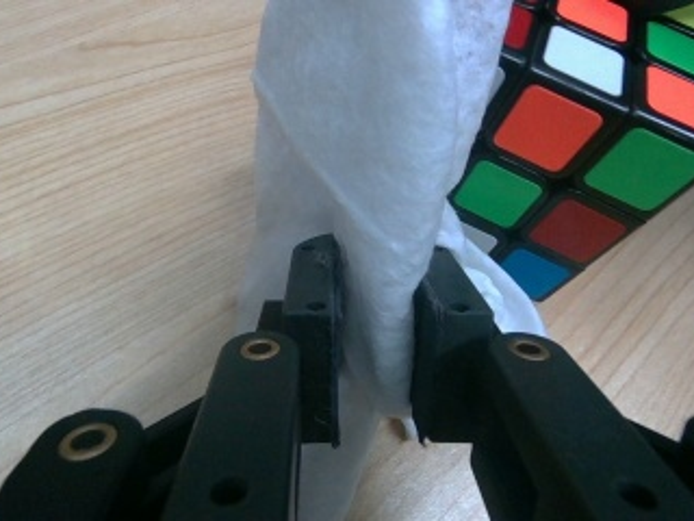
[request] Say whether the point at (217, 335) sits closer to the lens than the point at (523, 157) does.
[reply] No
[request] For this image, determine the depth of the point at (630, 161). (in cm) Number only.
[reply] 8.0
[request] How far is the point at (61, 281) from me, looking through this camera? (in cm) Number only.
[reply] 10.6
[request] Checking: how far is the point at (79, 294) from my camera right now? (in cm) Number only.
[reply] 10.5
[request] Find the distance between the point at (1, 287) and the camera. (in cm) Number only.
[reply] 10.2
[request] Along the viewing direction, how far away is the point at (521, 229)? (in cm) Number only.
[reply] 9.5
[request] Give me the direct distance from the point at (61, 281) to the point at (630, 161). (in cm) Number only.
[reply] 11.8
